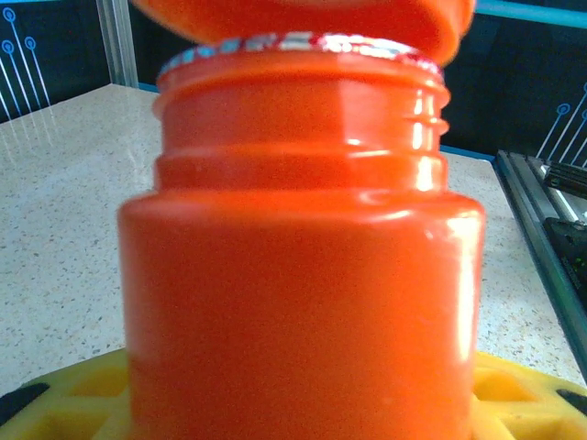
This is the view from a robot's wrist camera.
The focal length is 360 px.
Input: Where in the image can you see the orange bottle?
Output: (x=303, y=275)
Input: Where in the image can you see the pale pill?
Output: No pale pill in view
